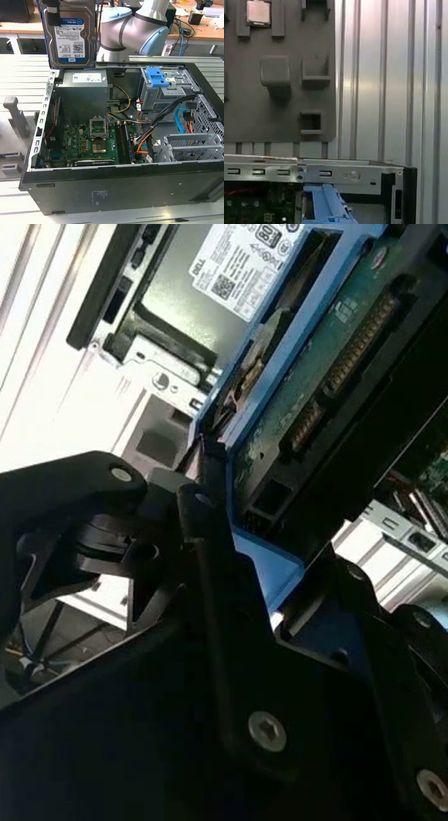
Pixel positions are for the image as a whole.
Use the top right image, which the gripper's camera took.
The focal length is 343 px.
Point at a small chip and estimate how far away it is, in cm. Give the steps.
Location: (259, 11)
Edges: (258, 0), (258, 25)
Apparent span = 25 - 0 = 25 px
Physical span ≈ 3.5 cm
Distance = focal length · physical span / apparent span = 343 · 3.5 / 25 = 48.0 cm
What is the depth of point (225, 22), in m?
0.472
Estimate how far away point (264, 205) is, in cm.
45.5
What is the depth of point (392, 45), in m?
0.491
